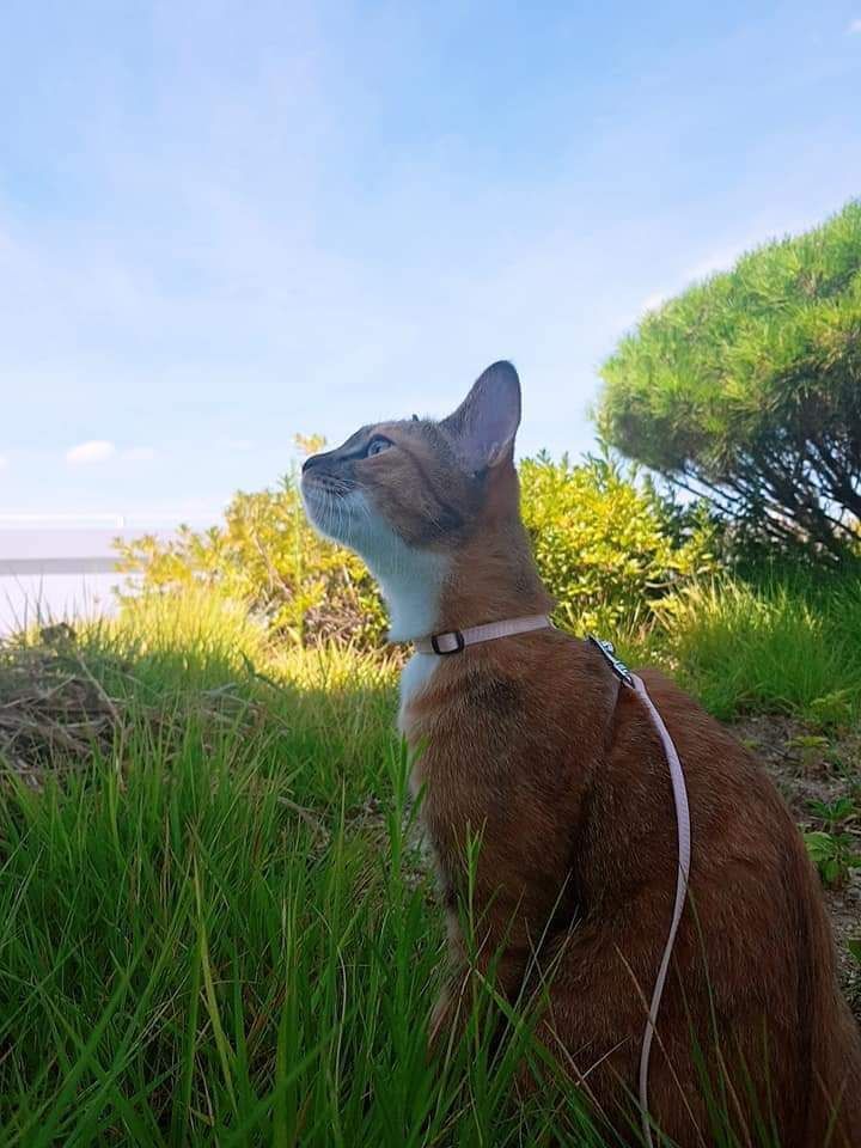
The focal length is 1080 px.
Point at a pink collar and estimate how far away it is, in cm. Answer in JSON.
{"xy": [480, 634], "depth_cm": 55.3}
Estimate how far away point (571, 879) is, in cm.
47.6
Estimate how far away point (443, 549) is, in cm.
58.9
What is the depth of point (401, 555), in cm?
59.9
